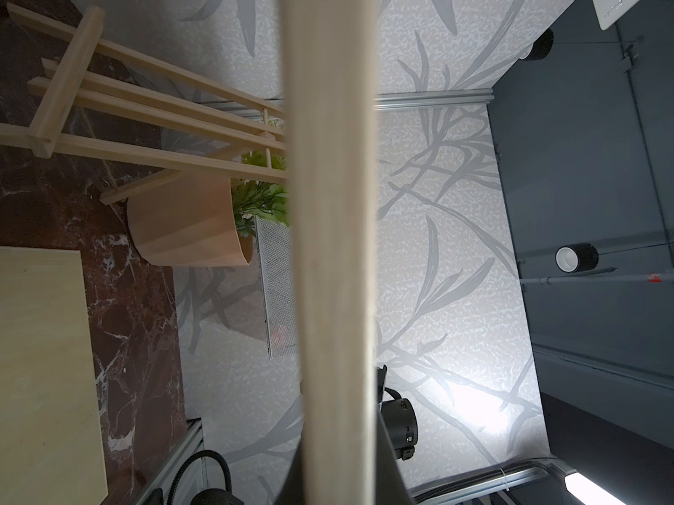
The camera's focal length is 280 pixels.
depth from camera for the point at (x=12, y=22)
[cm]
33.5 cm
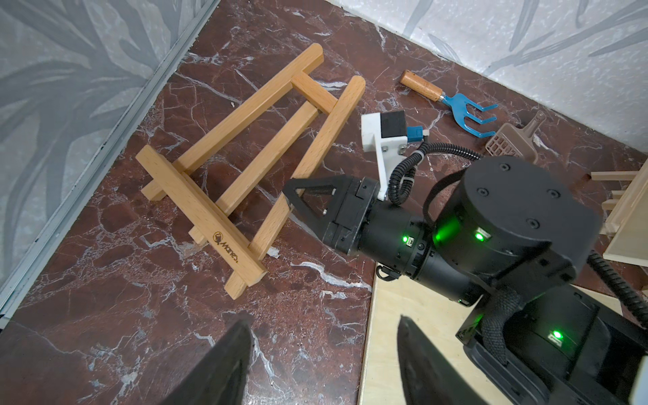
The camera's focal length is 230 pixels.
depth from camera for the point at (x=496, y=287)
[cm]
15.5 cm
